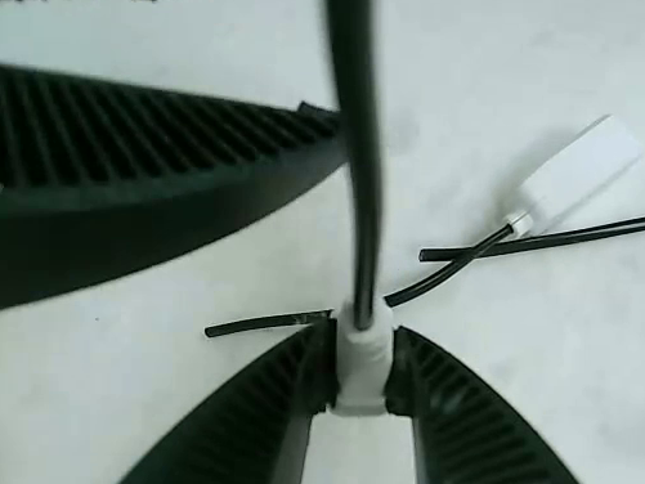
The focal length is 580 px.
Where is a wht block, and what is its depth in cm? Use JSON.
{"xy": [570, 166], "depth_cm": 23.3}
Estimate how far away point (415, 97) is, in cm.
29.4
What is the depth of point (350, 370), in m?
0.128
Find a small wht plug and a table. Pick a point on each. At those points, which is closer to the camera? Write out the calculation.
Small wht plug: at (362, 371), depth: about 12.7 cm
Table: at (636, 386), depth: about 20.8 cm
Compare the depths: 12.7 < 20.8
Closer to the camera: small wht plug
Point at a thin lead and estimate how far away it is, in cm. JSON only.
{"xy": [462, 256], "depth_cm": 23.1}
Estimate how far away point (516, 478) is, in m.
0.088
